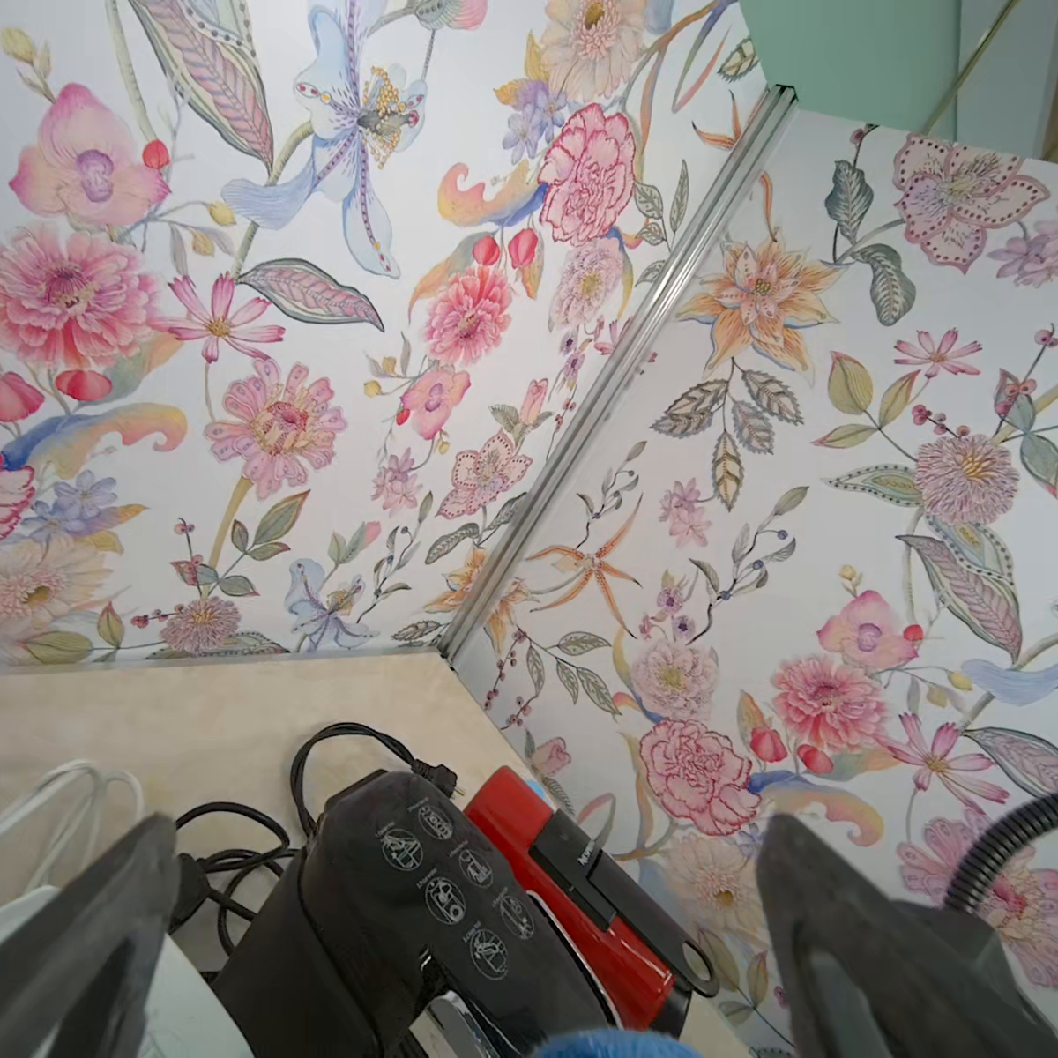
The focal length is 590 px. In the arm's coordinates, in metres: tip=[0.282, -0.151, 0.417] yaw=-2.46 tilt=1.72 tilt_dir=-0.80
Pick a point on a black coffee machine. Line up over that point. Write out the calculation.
Black coffee machine: at (420, 899)
Where the gripper would land: below the image
Gap right in the image ≈ 0.068 m
Gap up in the image ≈ 0.156 m
Image right, in the arm's axes = (cos(yaw), sin(yaw)) = (cos(-2.46), sin(-2.46)) = (-0.777, -0.630)
Image up, in the arm's axes = (-sin(yaw), cos(yaw)) = (0.630, -0.777)
Move = gap right · image right + gap up · image up = 0.068 · (-0.777, -0.630) + 0.156 · (0.630, -0.777) = (0.045, -0.164) m
Target = tip + move = (0.282, -0.151) + (0.045, -0.164) = (0.327, -0.315) m
Length of the move = √(0.045² + (-0.164)²) = 0.170 m
Lined up already (within 0.02 m)? 0.170 ≥ 0.02, so no
